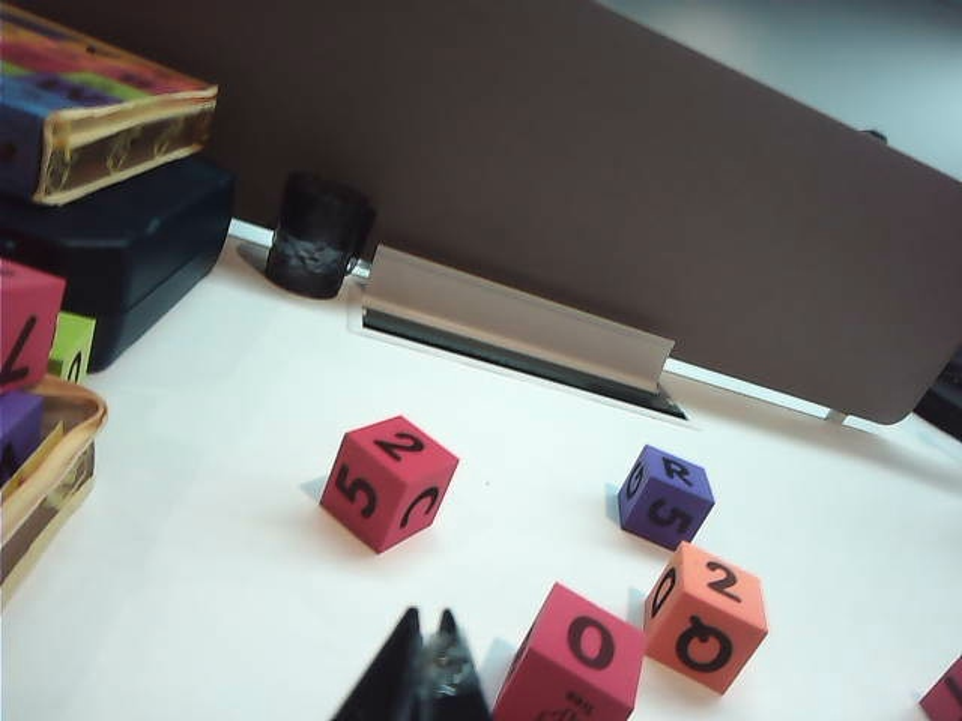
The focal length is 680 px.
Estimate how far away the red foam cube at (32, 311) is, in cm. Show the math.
Real size ≈ 5.3 cm
Endpoints: (32, 269), (32, 383)
Size in the image = 383 - 269 = 114 px
Depth = focal length · real size / size in the image = 680 · 5.3 / 114 = 31.6 cm
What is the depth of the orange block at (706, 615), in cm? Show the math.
Real size ≈ 7.0 cm
Endpoints: (677, 671), (734, 564)
Size in the image = √((734 - 677)² + (671 - 564)²) = 121 px
Depth = focal length · real size / size in the image = 680 · 7.0 / 121 = 39.3 cm
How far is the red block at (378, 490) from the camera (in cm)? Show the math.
Real size ≈ 6.9 cm
Endpoints: (349, 529), (424, 433)
Size in the image = √((424 - 349)² + (529 - 433)²) = 122 px
Depth = focal length · real size / size in the image = 680 · 6.9 / 122 = 38.5 cm
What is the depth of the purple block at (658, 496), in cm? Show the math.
Real size ≈ 6.4 cm
Endpoints: (625, 480), (703, 519)
Size in the image = √((703 - 625)² + (519 - 480)²) = 87 px
Depth = focal length · real size / size in the image = 680 · 6.4 / 87 = 50.0 cm
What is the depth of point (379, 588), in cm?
36.1
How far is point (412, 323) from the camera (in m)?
0.703
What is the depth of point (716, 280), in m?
0.815
